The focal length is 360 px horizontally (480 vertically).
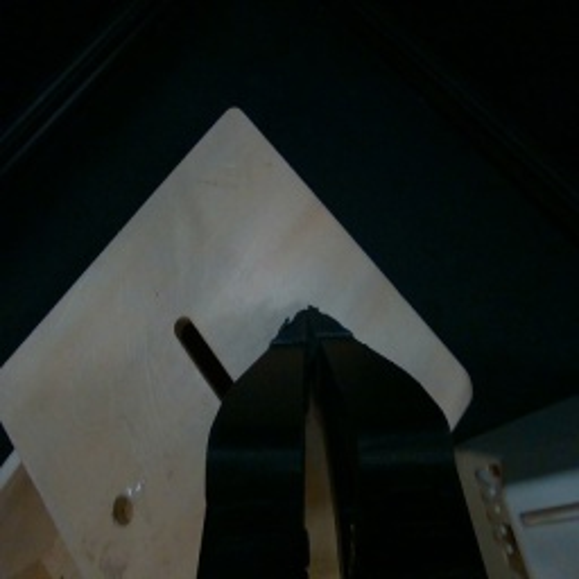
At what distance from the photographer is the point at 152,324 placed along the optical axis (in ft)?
0.45

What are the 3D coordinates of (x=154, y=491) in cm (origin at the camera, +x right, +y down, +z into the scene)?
(-4.8, 5.4, 12.5)

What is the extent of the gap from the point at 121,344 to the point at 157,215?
0.04 metres

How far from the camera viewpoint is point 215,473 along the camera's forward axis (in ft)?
0.23

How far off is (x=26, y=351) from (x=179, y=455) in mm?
68

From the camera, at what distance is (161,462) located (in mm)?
127

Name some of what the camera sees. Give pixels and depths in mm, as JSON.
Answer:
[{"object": "wooden box", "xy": [215, 272], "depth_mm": 141}]

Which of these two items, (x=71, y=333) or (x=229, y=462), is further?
(x=71, y=333)

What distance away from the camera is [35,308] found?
0.30 meters

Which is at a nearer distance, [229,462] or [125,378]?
[229,462]

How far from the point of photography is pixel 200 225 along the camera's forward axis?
0.14 metres

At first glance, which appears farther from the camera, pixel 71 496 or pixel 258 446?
pixel 71 496

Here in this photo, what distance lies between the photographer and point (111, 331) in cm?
13.6

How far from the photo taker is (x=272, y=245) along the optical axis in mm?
143

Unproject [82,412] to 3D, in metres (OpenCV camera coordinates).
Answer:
(-0.077, 0.035, 0.130)

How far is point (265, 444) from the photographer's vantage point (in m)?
0.07

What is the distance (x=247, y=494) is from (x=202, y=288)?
8.0 cm

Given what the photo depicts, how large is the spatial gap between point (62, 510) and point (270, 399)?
0.307ft
